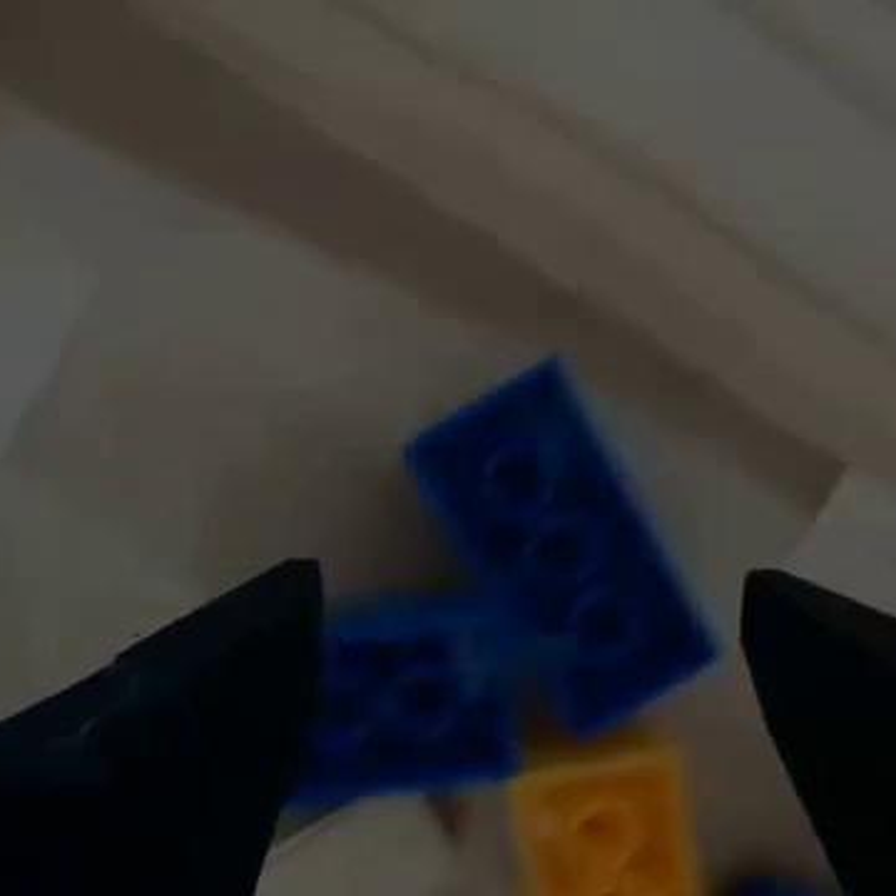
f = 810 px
Should the robot shift its gripper right or left to close the space between the gripper and the yellow brick at pixel x=603, y=842? Answer: Right
Along the gripper's pointing axis, does a displacement of 2 inches leave the fingertips short of the plane level with the yellow brick at pixel x=603, y=842? (yes/no) Answer: No
To steer the gripper toward the yellow brick at pixel x=603, y=842, which vertical direction in the image is correct? Answer: Down
To get to the yellow brick at pixel x=603, y=842, does the blue brick at pixel x=516, y=474 need to travel up or down in the frame? Answer: Down
